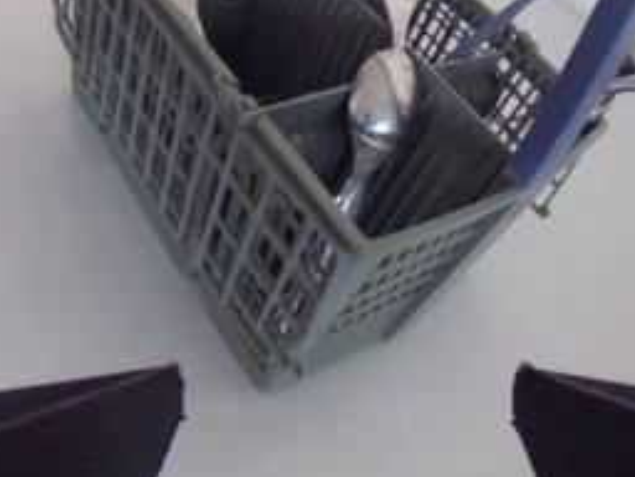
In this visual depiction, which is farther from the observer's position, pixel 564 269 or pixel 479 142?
pixel 564 269

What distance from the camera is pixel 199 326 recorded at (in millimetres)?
239

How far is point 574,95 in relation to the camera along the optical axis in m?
0.143

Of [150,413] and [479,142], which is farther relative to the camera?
[479,142]

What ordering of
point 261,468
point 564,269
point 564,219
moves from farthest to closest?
point 564,219 > point 564,269 > point 261,468

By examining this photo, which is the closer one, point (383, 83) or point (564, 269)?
point (383, 83)

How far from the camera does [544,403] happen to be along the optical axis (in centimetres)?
8.9

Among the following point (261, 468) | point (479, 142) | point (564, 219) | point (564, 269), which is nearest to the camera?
point (479, 142)

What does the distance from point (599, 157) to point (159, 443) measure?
1.408 feet

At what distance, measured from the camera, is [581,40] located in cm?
13.5

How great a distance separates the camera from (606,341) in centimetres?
30.6

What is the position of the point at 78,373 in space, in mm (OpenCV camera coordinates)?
(-97, 54, 210)

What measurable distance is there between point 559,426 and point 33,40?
349 millimetres

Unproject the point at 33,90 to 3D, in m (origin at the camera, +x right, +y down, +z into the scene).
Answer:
(-0.163, -0.083, 0.286)

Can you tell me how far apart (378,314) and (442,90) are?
3.39 inches

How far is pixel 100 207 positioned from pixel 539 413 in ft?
0.739

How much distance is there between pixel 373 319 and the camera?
0.705 feet

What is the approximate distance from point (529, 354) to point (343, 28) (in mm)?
192

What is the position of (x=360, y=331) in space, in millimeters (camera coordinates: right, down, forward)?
(17, 37, 223)

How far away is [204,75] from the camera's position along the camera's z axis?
161 mm

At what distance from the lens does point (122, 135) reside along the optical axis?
0.781 feet

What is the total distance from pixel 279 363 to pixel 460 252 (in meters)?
0.076

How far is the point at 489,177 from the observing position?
0.182 m
